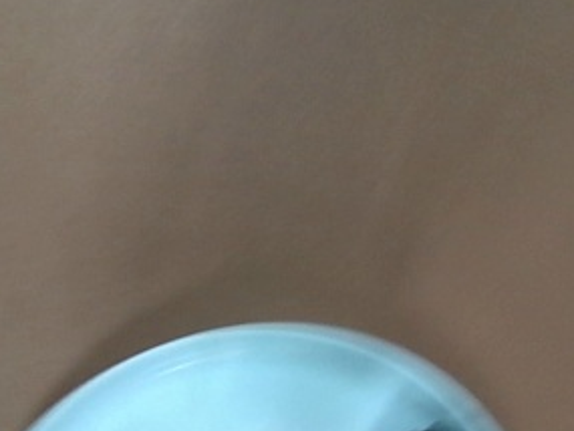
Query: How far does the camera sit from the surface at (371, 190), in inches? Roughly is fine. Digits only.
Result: 10
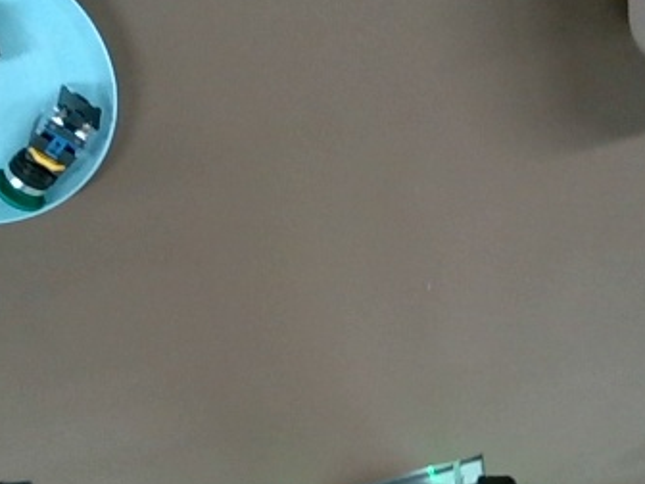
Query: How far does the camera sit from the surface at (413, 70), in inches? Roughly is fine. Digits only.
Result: 20
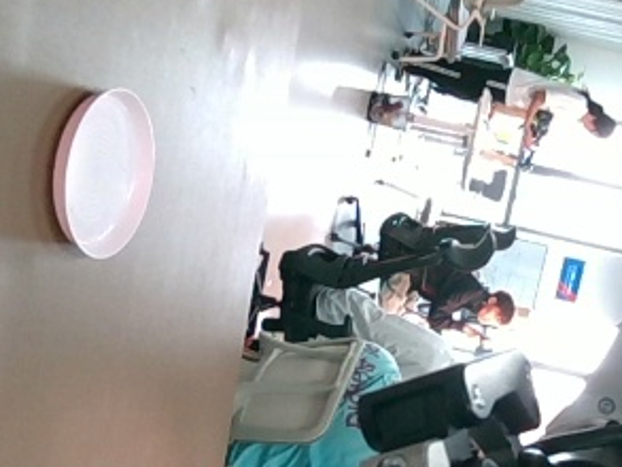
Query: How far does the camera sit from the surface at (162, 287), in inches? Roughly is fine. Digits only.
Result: 46
